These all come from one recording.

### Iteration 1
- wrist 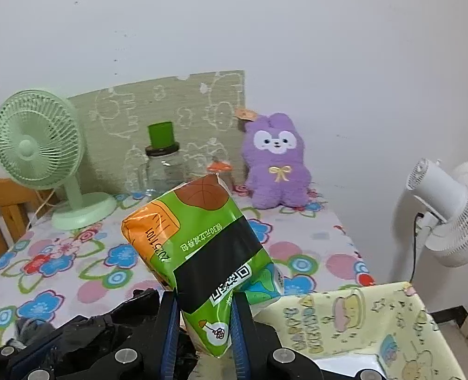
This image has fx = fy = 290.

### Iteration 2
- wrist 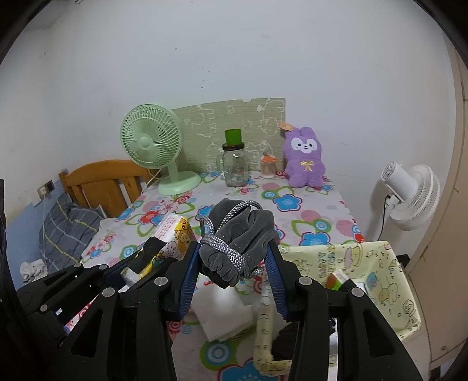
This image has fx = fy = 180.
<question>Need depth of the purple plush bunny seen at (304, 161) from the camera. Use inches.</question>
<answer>21.2 inches</answer>
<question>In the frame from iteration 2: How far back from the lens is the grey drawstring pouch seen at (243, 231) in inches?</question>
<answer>4.7 inches</answer>
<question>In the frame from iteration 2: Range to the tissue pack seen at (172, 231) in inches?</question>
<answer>5.4 inches</answer>
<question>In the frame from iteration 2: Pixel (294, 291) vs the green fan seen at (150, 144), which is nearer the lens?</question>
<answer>pixel (294, 291)</answer>
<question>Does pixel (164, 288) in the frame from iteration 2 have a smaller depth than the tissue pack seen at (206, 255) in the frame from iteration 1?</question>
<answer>yes</answer>
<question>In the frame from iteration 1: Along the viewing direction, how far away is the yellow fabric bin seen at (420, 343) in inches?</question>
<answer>6.8 inches</answer>
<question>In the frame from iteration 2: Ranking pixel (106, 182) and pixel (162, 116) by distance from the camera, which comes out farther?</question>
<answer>pixel (106, 182)</answer>
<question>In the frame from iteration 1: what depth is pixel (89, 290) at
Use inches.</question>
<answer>14.9 inches</answer>
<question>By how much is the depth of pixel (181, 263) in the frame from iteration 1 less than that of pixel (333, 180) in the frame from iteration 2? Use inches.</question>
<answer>22.7 inches</answer>
